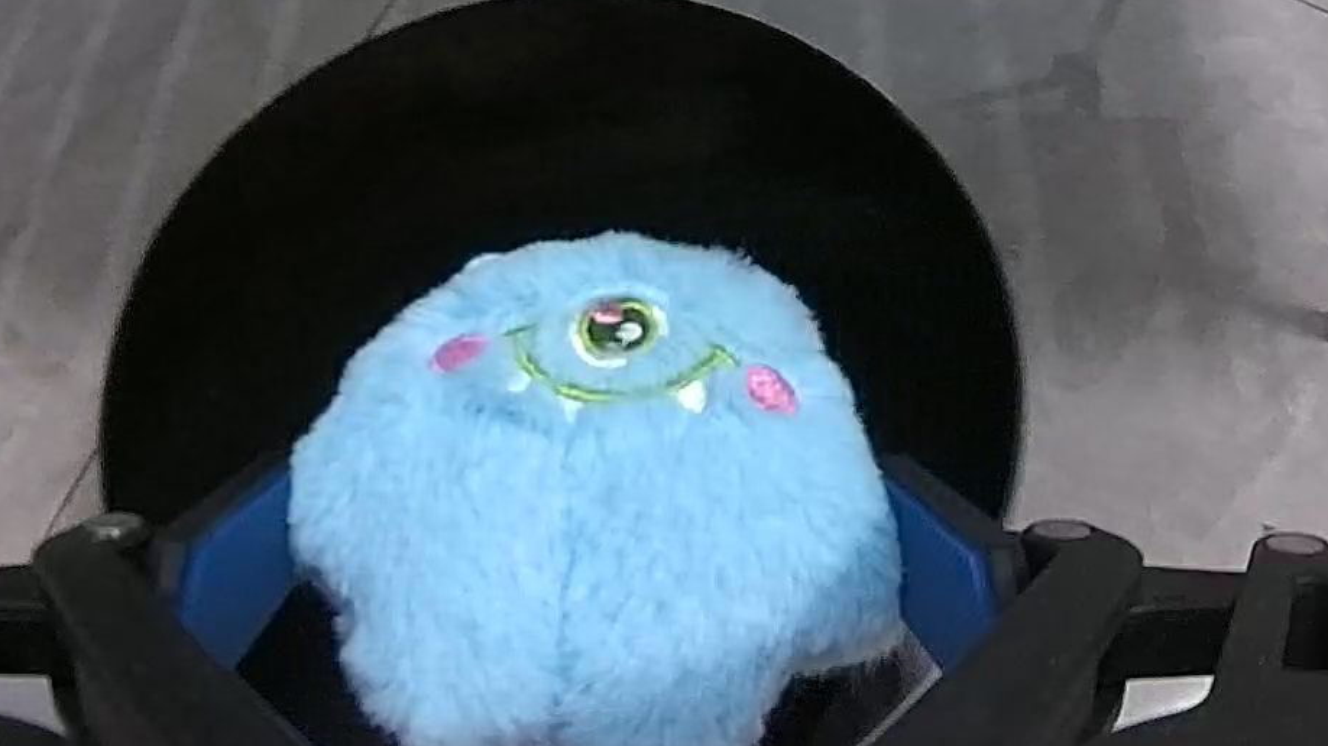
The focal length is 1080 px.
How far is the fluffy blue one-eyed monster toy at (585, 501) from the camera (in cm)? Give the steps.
Actual span: about 7.2 cm
Edge pixels: (288, 514), (887, 488)
Span in the image = sqrt((887 - 288)^2 + (514 - 488)^2) = 600 px
Distance from the camera = focal length * actual span / span in the image = 1080 * 7.2 / 600 = 13.0 cm
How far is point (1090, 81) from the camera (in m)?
0.597
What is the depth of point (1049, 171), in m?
0.567
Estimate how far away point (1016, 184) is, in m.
0.566
